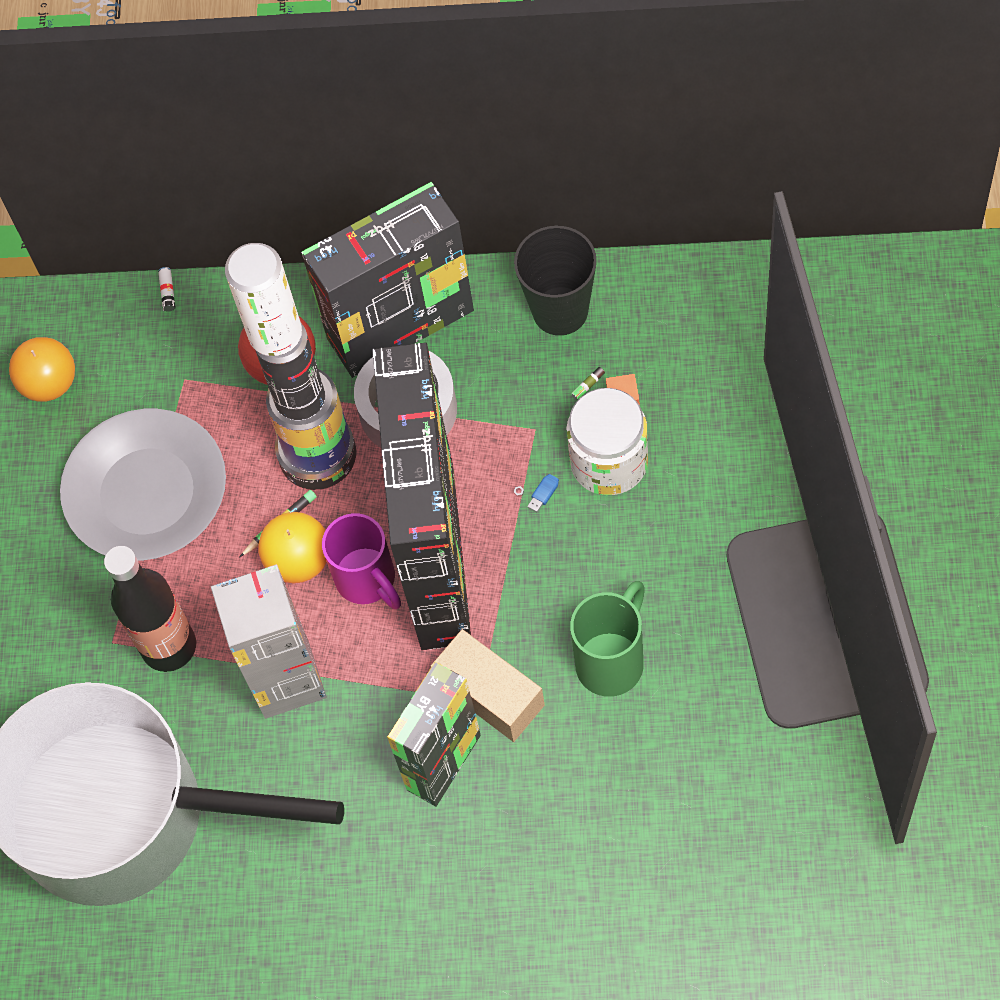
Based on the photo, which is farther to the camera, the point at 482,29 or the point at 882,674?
the point at 482,29

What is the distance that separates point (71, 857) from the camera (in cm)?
236.9

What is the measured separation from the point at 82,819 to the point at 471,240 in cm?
96.9

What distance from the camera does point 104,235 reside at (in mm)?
2956

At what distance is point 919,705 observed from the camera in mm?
1945

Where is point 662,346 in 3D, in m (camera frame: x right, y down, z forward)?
(0.178, -0.169, 2.564)

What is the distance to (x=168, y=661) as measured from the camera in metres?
2.422

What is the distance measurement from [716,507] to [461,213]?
2.088 feet

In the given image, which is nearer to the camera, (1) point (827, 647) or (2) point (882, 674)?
(2) point (882, 674)

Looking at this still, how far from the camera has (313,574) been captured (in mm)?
2445

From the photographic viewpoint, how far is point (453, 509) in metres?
2.393

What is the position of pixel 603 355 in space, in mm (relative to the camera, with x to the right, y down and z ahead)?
(114, -159, 2564)

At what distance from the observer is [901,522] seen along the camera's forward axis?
2.457m

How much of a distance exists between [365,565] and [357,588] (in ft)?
0.193

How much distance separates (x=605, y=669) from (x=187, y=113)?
0.863 meters

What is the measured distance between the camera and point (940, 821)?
2.322m

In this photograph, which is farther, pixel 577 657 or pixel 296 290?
pixel 296 290
